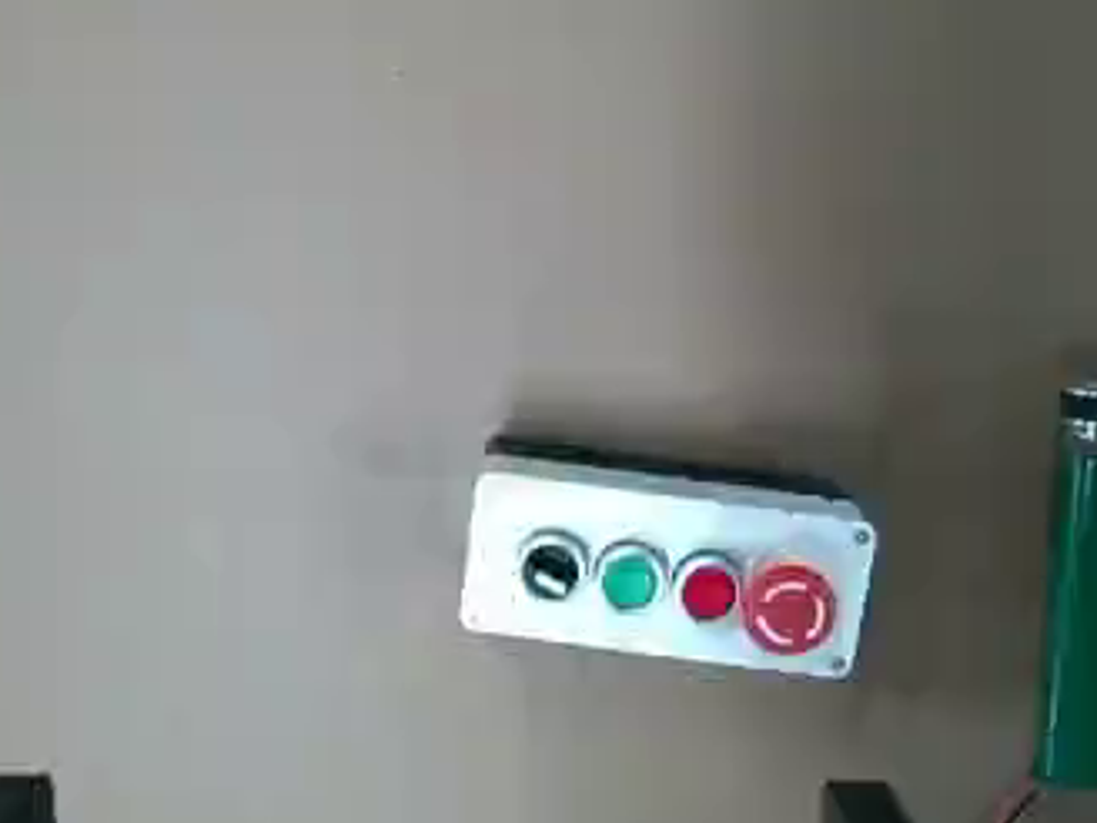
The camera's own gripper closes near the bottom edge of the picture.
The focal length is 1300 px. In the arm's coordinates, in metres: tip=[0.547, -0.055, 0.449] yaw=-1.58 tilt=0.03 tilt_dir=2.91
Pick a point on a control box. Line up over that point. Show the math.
Control box: pixel (613, 553)
Where the gripper would land: (522, 335)
Offset right in the image: about 0.039 m
Offset up in the image: about -0.084 m
Image right, in the arm's axes = (cos(yaw), sin(yaw)) = (cos(-1.58), sin(-1.58)) = (-0.009, -1.000)
Image up, in the arm's axes = (-sin(yaw), cos(yaw)) = (1.000, -0.009)
Move = offset right * image right + offset up * image up = 0.039 * (-0.009, -1.000) + (-0.084) * (1.000, -0.009) = (-0.084, -0.038) m
Target = tip + move = (0.547, -0.055) + (-0.084, -0.038) = (0.463, -0.093) m
Distance to move = sqrt((-0.084)^2 + (-0.038)^2) = 0.092 m
Already lined up (within 0.02 m)? 0.092 >= 0.02, so no
